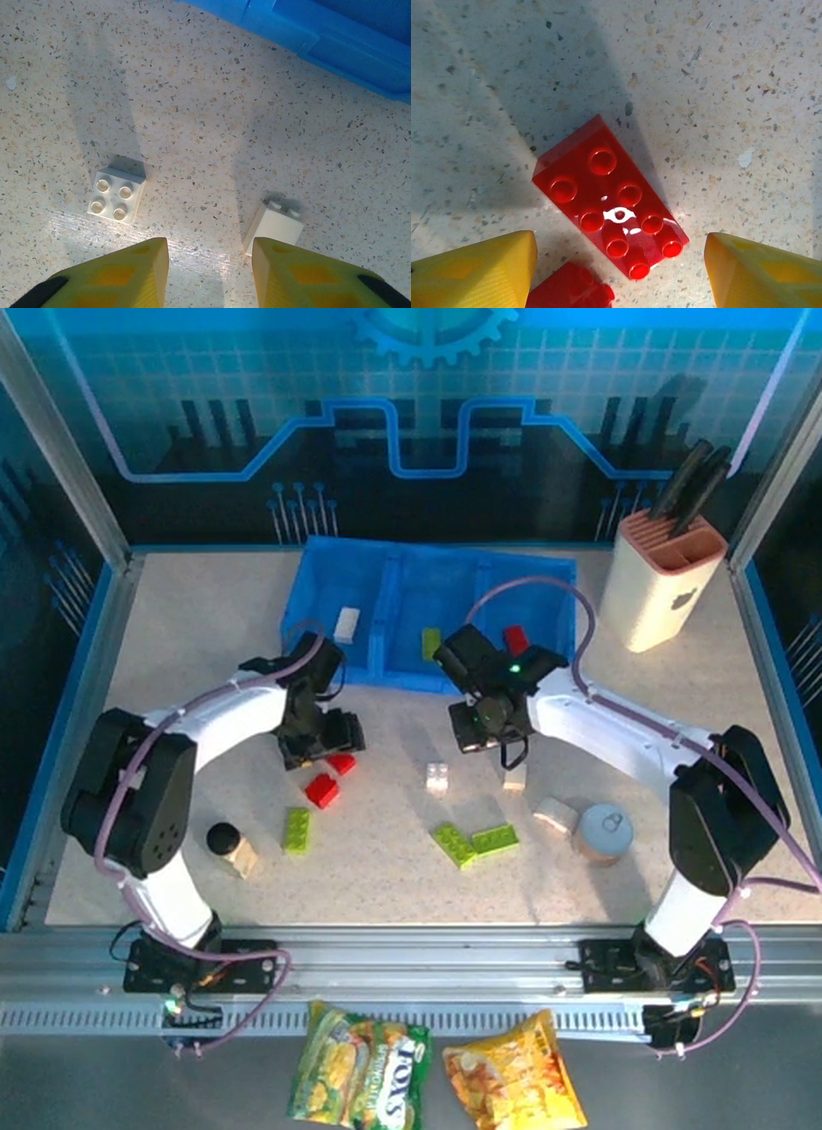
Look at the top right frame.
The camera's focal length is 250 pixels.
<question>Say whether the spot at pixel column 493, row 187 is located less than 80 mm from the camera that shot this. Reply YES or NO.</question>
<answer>NO.</answer>
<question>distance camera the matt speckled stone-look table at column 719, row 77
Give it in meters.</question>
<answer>About 0.103 m.</answer>
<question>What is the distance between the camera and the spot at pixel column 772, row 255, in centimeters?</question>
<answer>About 7.0 cm.</answer>
